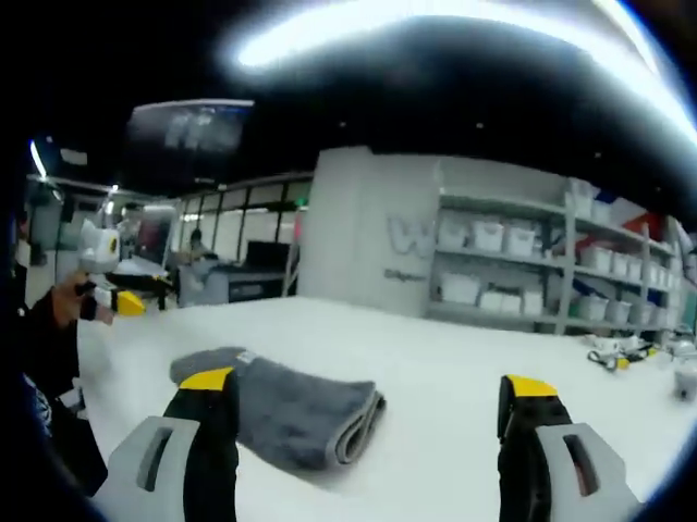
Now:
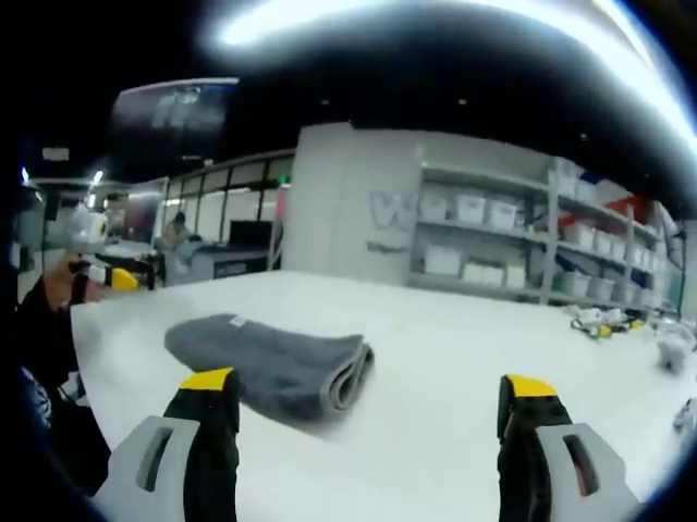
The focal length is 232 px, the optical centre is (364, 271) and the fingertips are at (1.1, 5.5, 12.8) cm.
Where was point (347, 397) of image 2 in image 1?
[354, 451]
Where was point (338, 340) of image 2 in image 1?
[349, 385]
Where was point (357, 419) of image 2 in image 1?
[365, 471]
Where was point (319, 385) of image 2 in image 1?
[326, 440]
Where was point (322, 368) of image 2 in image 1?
[331, 415]
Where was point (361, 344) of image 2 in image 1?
[372, 391]
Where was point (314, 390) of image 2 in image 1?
[320, 445]
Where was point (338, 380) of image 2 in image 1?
[346, 434]
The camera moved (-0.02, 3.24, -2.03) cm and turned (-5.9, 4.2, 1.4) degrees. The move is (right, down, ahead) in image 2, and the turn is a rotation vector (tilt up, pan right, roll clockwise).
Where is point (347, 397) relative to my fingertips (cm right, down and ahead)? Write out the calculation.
Match in image 1: (354, 451)
Lens distortion: too large to triangulate
Depth by eye ≈ 24.8 cm
Right of the camera ≈ -2.0 cm
Down from the camera ≈ 15.1 cm
From the fingertips = (right, down, depth) - fingertips = (-2.0, 15.1, 24.8) - (1.1, 5.5, 12.8) = (-3.1, 9.6, 12.0) cm
Would the fingertips close on that exact spot? no
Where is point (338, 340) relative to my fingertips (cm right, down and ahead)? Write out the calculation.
Match in image 1: (349, 385)
Lens distortion: too large to triangulate
Depth by eye ≈ 37.0 cm
Right of the camera ≈ -4.4 cm
Down from the camera ≈ 11.5 cm
From the fingertips = (right, down, depth) - fingertips = (-4.4, 11.5, 37.0) - (1.1, 5.5, 12.8) = (-5.5, 6.0, 24.2) cm
Would the fingertips close on that exact spot? no
